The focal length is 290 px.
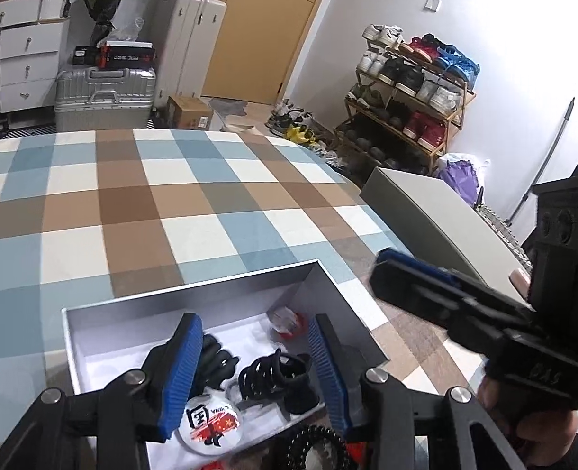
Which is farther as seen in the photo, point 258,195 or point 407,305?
point 258,195

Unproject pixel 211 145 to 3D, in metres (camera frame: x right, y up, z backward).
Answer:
(-0.123, 0.146, -0.444)

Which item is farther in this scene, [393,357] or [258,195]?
[258,195]

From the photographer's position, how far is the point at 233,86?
2047 mm

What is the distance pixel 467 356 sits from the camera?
0.306 m

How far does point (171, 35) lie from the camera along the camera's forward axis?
1112mm

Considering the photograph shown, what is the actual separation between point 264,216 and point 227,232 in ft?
0.201

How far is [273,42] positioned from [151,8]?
0.970 meters

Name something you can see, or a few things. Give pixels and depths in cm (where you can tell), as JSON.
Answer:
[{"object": "black bead bracelet", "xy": [319, 459]}, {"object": "grey bench", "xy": [435, 220], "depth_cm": 45.2}, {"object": "checked bedspread", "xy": [113, 220], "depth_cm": 25.2}, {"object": "open grey box", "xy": [208, 300], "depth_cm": 18.0}, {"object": "round white badge", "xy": [210, 424], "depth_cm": 14.9}]

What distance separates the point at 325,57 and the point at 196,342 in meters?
2.391

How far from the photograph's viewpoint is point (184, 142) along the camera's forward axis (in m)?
0.421

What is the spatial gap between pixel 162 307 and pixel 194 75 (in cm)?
156.1

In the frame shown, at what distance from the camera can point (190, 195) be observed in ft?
1.078

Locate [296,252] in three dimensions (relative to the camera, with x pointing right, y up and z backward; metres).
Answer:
(0.008, -0.019, -0.323)

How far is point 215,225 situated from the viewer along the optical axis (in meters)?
0.305

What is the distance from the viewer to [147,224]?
267 millimetres

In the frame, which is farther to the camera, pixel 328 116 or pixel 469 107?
pixel 328 116

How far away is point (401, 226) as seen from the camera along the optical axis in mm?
483
